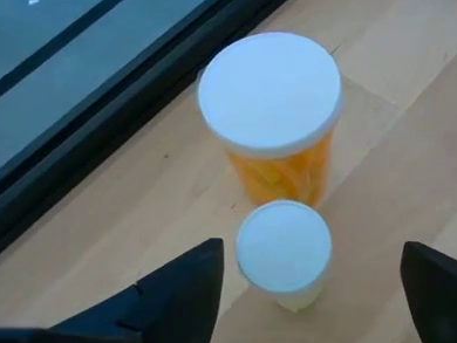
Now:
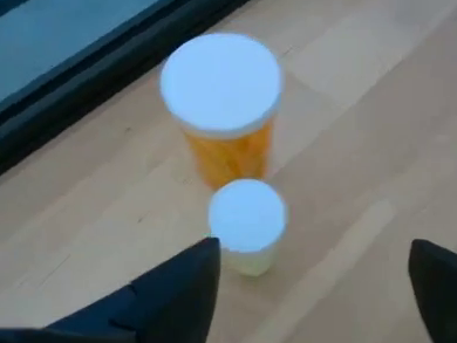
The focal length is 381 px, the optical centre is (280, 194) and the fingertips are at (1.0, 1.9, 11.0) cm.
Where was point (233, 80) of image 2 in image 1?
[283, 85]
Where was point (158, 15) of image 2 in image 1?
[193, 27]
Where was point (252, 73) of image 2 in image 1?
[305, 74]
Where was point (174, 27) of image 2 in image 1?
[209, 38]
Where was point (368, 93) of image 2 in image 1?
[432, 87]
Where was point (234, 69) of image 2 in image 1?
[283, 72]
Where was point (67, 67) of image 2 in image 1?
[107, 89]
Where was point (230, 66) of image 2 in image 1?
[277, 68]
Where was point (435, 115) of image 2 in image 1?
out of view
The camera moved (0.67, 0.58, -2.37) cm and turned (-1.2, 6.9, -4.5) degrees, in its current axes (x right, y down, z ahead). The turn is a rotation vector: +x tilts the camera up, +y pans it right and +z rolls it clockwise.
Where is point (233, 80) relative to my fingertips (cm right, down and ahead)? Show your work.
Same point in image 1: (283, 85)
Lens distortion: small
With the camera's turn undone = (283, 85) rotated by (1.2, -6.9, 4.5) degrees = (246, 75)
Disparity in x = 246 - 233 = 13 px
Pixels from centre = 246 - 280 = -34 px
Depth = (focal length * move right - pixels from centre * move ahead) / disparity = (381 * 0.67 - (-34) * (-2.37)) / 13 = (255.27 - 80.58) / 13 = 174.69 / 13 = 13.4 cm
Right of the camera = (x - centre x) * depth / focal length = (233 - 280) * 13.4 / 381 = -1.7 cm
Down from the camera = (y - centre y) * depth / focal length = (80 - 194) * 13.4 / 381 = -4.0 cm
Offset = (right, down, depth) - fingertips = (-1.7, -4.0, 13.4) - (1.0, 1.9, 11.0) = (-2.7, -5.9, 2.4) cm
If I closed now, would that point be between the fingertips? no
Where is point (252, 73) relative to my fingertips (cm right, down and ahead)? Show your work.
Same point in image 1: (305, 74)
Lens distortion: small
With the camera's turn undone = (305, 74) rotated by (1.2, -6.9, 4.5) degrees = (269, 66)
Disparity in x = 269 - 252 = 17 px
Pixels from centre = 269 - 280 = -11 px
Depth = (focal length * move right - pixels from centre * move ahead) / disparity = (381 * 0.67 - (-11) * (-2.37)) / 17 = (255.27 - 26.07) / 17 = 229.2 / 17 = 13.5 cm
Right of the camera = (x - centre x) * depth / focal length = (252 - 280) * 13.5 / 381 = -1.0 cm
Down from the camera = (y - centre y) * depth / focal length = (73 - 194) * 13.5 / 381 = -4.3 cm
Offset = (right, down, depth) - fingertips = (-1.0, -4.3, 13.5) - (1.0, 1.9, 11.0) = (-2.0, -6.2, 2.5) cm
If I closed now, would that point be between the fingertips? no
